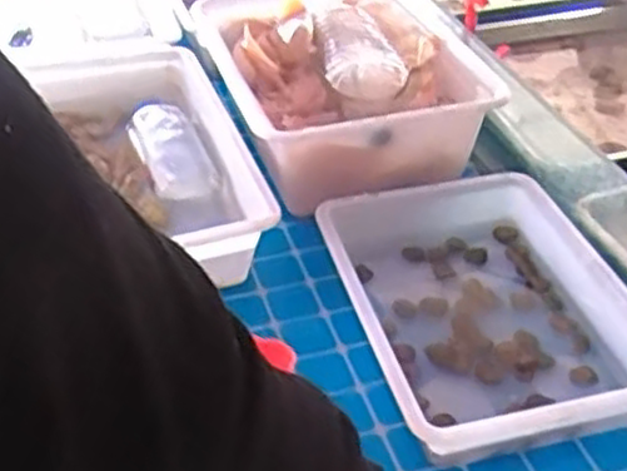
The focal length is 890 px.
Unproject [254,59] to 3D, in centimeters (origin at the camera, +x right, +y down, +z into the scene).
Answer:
(-7.3, -22.0, 110.8)

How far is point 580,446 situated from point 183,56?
0.720m

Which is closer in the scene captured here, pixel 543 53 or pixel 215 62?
pixel 215 62

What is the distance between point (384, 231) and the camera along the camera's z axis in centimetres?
98.5

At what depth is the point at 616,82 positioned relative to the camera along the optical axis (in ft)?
4.494

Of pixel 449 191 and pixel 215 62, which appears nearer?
pixel 449 191

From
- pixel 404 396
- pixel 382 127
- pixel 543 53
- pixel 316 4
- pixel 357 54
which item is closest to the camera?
pixel 404 396

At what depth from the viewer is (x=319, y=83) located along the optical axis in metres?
1.051

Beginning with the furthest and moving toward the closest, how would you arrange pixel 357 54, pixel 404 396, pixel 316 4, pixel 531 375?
pixel 316 4, pixel 357 54, pixel 531 375, pixel 404 396

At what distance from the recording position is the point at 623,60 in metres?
1.351

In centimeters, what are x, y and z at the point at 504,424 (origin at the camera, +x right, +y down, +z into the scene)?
(15.4, 15.2, 72.0)

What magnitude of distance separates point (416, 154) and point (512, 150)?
0.140 m

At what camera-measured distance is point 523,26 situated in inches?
54.46

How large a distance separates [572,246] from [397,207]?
0.193 meters

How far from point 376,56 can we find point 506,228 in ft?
0.875

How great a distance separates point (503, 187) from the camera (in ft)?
3.249

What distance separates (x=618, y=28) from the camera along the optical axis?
4.355 feet

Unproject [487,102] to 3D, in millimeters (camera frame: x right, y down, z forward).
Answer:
(196, -150, 995)

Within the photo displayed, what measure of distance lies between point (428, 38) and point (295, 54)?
17.8 centimetres

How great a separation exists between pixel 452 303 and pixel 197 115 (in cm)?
42.5

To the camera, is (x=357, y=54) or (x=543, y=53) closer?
(x=357, y=54)

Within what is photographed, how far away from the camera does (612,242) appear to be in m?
0.939

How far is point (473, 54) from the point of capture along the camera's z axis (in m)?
1.089
